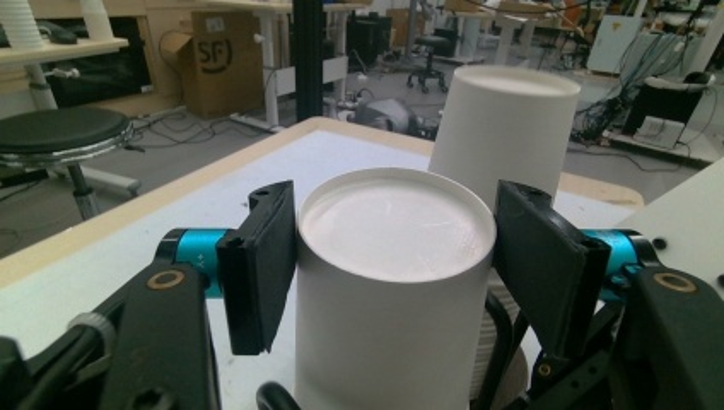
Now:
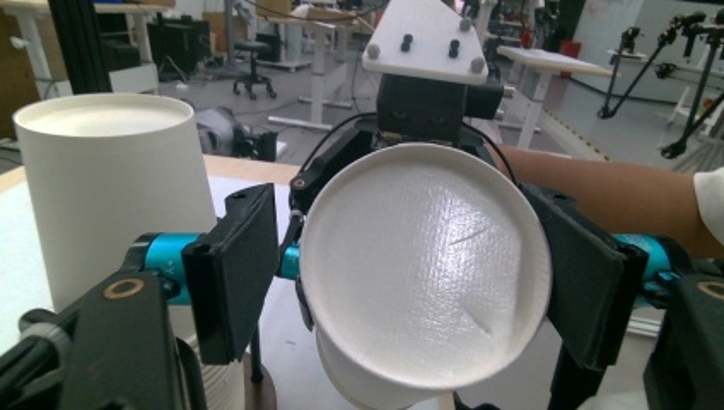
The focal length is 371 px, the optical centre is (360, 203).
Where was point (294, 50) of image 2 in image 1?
[470, 45]
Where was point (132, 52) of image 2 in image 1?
[329, 45]
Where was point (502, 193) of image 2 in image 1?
moved
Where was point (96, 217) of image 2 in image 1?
[507, 162]
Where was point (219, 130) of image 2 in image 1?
[396, 119]
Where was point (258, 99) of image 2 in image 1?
[430, 93]
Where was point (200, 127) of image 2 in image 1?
[380, 115]
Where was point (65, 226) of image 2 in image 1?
[478, 166]
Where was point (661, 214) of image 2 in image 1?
out of view
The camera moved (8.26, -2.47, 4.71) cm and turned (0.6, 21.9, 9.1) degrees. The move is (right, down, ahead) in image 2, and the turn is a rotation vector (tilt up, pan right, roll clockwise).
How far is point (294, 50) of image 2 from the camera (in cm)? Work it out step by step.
In image 1: (470, 45)
Lens distortion: small
With the camera's turn undone = (470, 45) rotated by (-0.6, -21.9, -9.1) degrees = (300, 50)
Parallax in x = 300 - 294 = 6 px, too small to triangulate
Estimated depth ~ 468.1 cm
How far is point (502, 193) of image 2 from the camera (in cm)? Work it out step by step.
In image 1: it moved, so can't triangulate
Estimated depth ~ 9.3 cm
